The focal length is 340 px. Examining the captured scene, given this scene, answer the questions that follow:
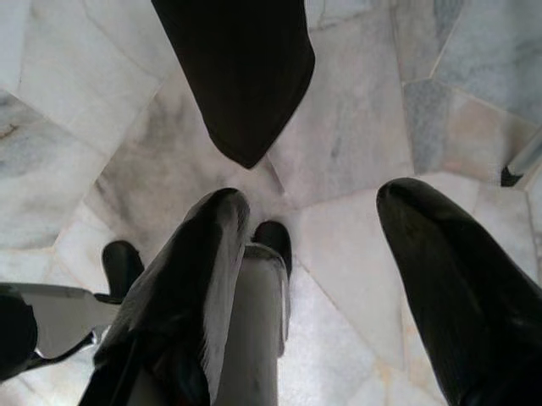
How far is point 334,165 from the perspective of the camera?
63.1 centimetres

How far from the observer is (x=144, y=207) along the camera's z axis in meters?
0.651

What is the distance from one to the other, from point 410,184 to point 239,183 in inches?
21.92

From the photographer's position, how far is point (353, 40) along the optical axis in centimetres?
62.9

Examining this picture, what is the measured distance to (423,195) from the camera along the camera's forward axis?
3.29 inches

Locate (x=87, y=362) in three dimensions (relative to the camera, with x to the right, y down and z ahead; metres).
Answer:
(-0.360, 0.329, 0.664)

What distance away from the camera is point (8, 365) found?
316 millimetres

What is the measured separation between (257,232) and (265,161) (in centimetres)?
13.3

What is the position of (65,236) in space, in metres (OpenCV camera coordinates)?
(-0.401, 0.079, 0.663)

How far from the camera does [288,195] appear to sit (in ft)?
2.087

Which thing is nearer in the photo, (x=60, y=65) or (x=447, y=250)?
(x=447, y=250)

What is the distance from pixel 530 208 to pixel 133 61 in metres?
0.797

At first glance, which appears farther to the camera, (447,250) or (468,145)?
(468,145)

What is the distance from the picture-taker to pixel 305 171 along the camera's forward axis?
2.081 feet

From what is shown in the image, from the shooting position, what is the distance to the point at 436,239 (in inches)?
2.75

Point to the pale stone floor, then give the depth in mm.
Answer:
(355, 135), 629 mm

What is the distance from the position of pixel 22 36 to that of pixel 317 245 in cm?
70.5
